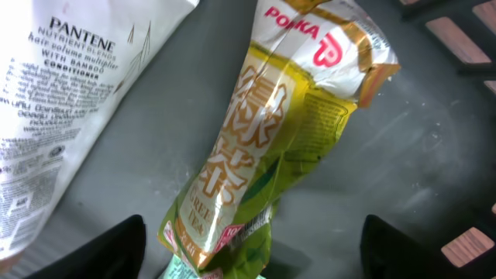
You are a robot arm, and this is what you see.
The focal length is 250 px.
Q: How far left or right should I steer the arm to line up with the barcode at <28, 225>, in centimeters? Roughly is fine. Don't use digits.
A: left thirteen centimetres
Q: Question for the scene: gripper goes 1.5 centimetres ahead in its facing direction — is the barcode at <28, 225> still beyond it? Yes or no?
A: yes
